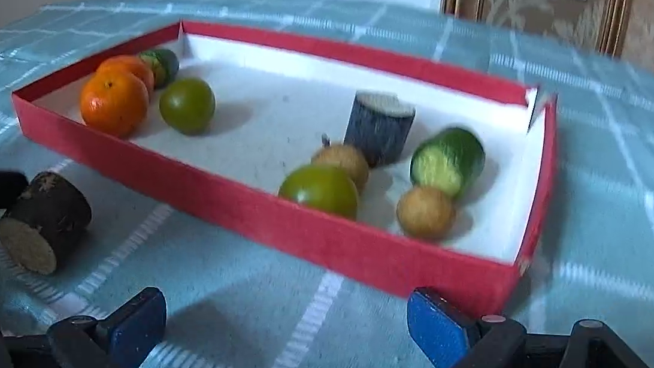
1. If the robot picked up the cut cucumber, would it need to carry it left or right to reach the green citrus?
Left.
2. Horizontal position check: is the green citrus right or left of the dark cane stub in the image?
Left.
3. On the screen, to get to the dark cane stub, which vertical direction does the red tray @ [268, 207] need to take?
Up.
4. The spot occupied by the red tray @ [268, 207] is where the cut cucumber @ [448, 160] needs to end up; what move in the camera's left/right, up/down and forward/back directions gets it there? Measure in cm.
Left 8.5 cm; down 2.0 cm; back 3.3 cm.
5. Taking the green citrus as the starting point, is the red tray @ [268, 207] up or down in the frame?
Down.
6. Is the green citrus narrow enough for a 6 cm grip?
Yes.
